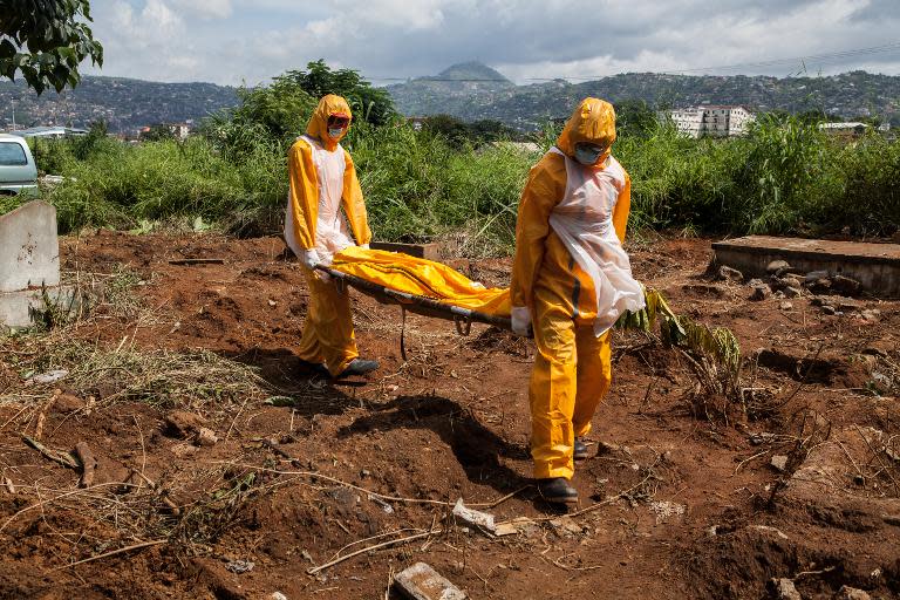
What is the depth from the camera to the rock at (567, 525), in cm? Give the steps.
Opposite edges: (551, 528), (579, 525)
Real size across the line of sight ≈ 12.9 cm
Apparent size = sqrt((579 - 551)^2 + (528 - 525)^2) = 28 px
Focal length ≈ 840 px
Depth = focal length * real size / apparent size = 840 * 12.9 / 28 = 387.0 cm
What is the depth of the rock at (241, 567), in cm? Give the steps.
Opposite edges: (224, 566), (254, 566)
Real size across the line of sight ≈ 12.0 cm
Apparent size = 254 - 224 = 30 px
Depth = focal length * real size / apparent size = 840 * 12.0 / 30 = 336.0 cm
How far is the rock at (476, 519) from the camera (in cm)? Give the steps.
Opposite edges: (453, 505), (497, 529)
Real size across the line of sight ≈ 21.5 cm
Apparent size = sqrt((497 - 453)^2 + (529 - 505)^2) = 50 px
Depth = focal length * real size / apparent size = 840 * 21.5 / 50 = 361.2 cm
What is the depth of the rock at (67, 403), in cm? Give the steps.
Opposite edges: (53, 404), (85, 404)
Real size across the line of sight ≈ 17.5 cm
Apparent size = 85 - 53 = 32 px
Depth = focal length * real size / apparent size = 840 * 17.5 / 32 = 459.4 cm
